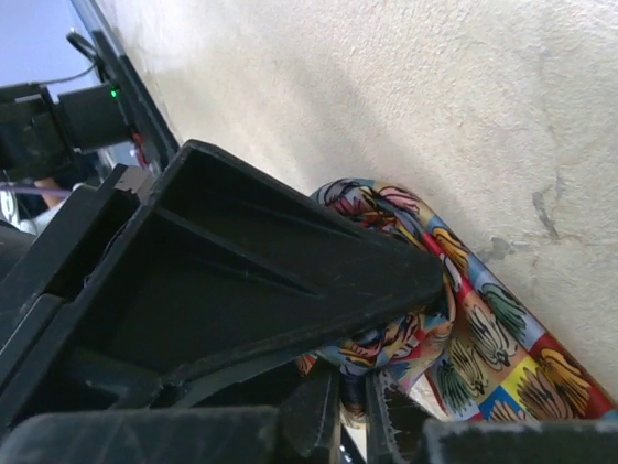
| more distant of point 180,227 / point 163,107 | point 163,107 |
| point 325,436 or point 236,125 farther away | point 236,125 |
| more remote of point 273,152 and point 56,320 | point 273,152 |
